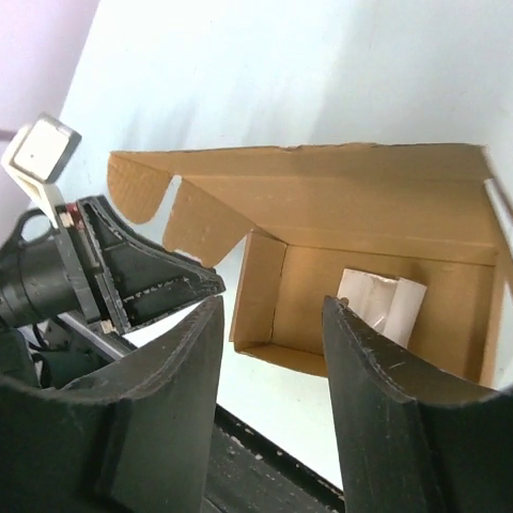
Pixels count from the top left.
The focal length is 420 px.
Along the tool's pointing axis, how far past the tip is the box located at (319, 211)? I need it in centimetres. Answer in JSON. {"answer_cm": 9.9}
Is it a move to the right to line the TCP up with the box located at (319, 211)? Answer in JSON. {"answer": true}
